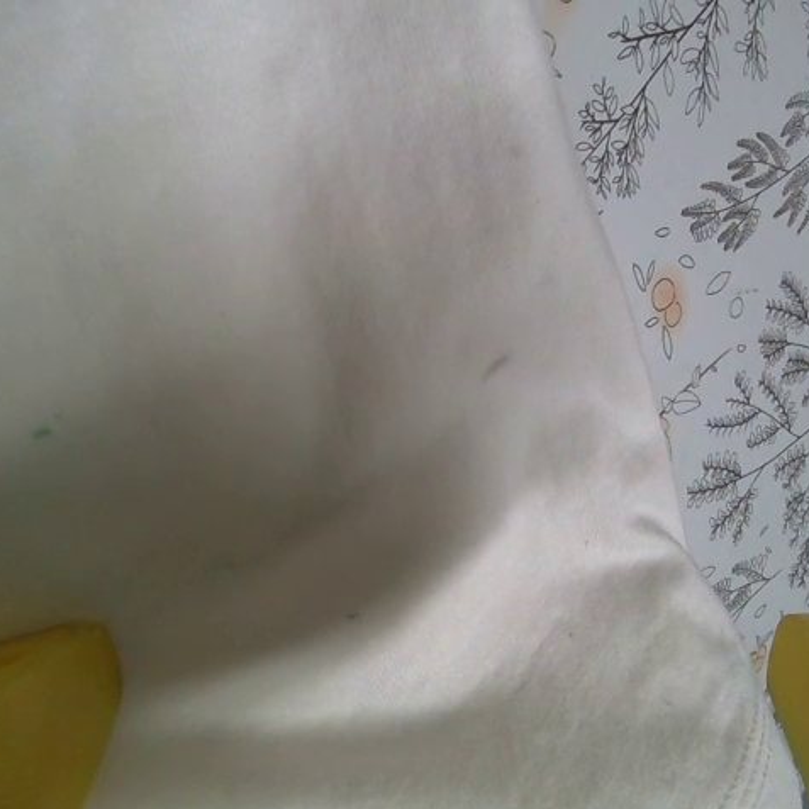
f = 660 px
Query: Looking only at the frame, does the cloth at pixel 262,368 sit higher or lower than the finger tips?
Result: higher
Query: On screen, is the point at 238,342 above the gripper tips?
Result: yes
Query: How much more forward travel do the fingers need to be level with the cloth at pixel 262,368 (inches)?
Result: 1.1
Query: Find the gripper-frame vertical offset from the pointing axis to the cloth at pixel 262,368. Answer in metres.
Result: 0.031 up
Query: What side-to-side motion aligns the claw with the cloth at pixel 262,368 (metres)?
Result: 0.028 left
